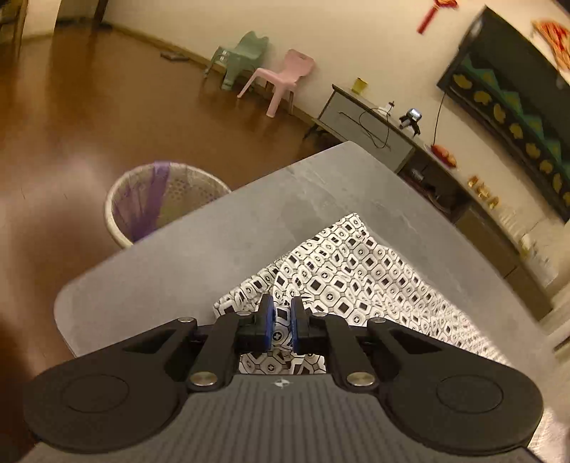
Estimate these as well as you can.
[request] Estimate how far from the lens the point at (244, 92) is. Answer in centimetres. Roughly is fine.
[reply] 197 centimetres
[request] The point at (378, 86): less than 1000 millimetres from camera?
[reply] no
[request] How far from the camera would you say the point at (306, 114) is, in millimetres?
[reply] 1983 millimetres
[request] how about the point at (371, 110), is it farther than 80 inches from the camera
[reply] no
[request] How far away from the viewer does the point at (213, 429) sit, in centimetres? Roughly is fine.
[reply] 5 centimetres
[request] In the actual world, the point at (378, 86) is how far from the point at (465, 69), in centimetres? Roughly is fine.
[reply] 68 centimetres
